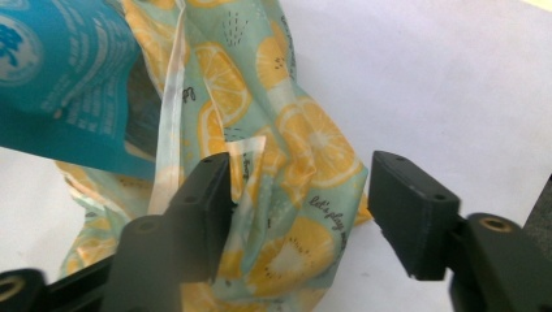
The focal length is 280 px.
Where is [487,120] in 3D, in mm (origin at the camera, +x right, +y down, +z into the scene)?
(180, -30, 239)

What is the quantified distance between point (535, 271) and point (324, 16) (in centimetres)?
28.7

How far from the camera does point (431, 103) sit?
249 millimetres

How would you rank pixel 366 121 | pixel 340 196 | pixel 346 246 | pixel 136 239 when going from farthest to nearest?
1. pixel 366 121
2. pixel 346 246
3. pixel 340 196
4. pixel 136 239

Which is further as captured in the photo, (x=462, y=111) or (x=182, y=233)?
(x=462, y=111)

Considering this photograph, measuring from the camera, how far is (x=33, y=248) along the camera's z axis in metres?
0.257

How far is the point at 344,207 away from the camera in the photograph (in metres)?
0.126

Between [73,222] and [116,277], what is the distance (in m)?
0.262

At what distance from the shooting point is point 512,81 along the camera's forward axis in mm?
245

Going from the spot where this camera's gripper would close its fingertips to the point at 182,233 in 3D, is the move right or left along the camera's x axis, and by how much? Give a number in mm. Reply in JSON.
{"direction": "left", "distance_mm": 32}

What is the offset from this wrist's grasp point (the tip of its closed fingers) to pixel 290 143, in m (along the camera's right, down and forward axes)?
(-0.002, -0.012, 0.006)

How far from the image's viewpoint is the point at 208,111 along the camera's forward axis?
0.392 ft

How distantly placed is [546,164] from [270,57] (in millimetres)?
245

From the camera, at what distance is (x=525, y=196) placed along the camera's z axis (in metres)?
0.219

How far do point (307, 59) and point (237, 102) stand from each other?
0.581 ft

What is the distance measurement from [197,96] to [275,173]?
46mm

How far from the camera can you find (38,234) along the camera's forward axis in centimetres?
26.0

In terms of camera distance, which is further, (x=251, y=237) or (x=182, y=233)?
(x=251, y=237)

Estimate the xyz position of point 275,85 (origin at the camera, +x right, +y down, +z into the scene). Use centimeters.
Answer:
(0.0, -3.0, 12.2)

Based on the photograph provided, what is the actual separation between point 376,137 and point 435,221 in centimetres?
18.9

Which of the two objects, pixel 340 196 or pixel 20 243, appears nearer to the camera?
pixel 340 196

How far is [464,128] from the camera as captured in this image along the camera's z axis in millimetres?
240

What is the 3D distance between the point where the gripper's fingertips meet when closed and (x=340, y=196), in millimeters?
27

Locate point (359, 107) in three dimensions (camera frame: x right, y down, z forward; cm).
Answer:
(7.7, -4.4, 25.7)

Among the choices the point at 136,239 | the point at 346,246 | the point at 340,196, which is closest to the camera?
the point at 136,239

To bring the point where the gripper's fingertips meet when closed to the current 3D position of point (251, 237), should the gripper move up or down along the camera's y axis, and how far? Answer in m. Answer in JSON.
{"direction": "down", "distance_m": 0.022}

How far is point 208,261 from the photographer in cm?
7.3
